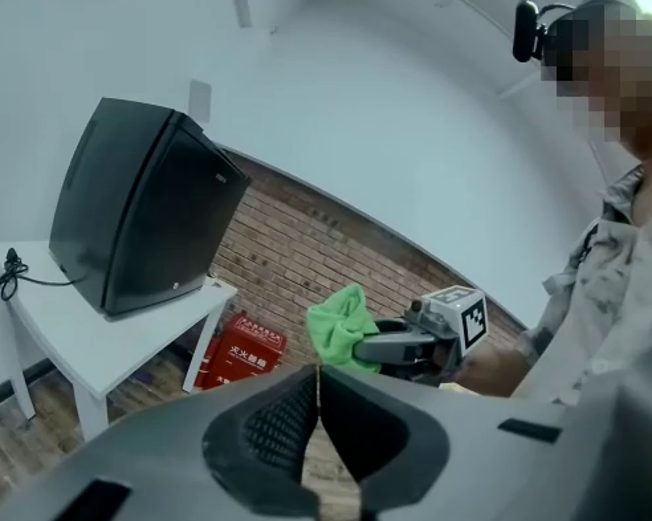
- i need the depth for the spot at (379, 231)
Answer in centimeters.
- 125.6 cm.
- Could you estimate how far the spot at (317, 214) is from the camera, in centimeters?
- About 120.3 cm.
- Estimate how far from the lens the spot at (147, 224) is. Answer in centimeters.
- The depth is 32.6 cm.
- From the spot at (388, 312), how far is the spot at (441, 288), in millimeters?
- About 446 mm.
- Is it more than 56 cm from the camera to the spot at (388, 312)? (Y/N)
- Y
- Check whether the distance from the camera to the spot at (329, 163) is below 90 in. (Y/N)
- Y
